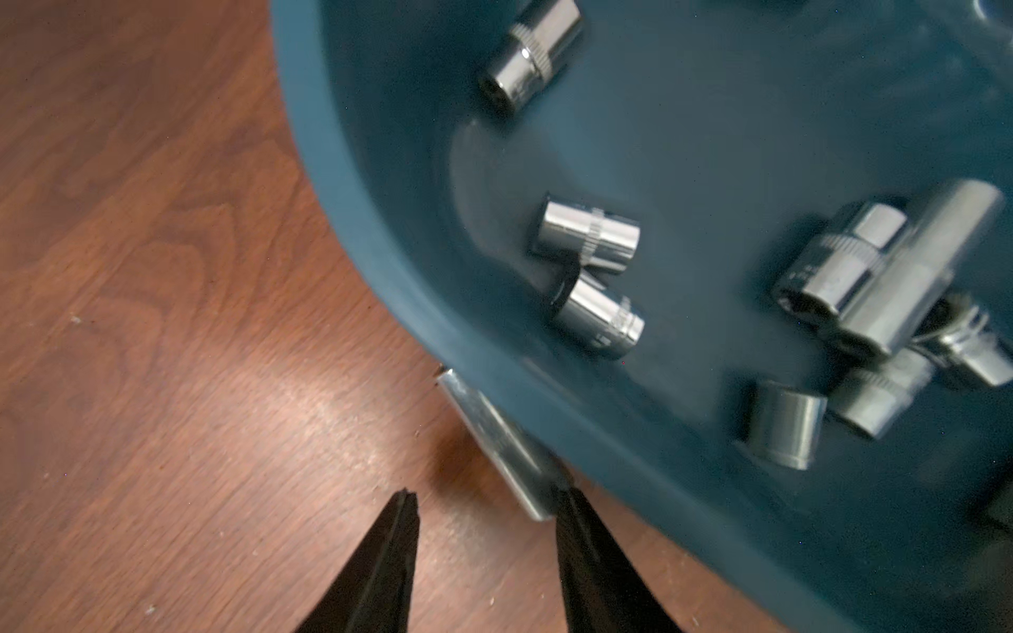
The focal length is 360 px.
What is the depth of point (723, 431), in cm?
11.0
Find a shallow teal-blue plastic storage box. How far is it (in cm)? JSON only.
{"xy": [723, 117], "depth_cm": 10.3}
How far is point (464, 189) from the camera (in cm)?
10.1
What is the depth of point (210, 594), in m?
0.110
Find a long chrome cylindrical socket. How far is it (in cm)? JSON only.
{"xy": [585, 233], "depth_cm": 9.1}
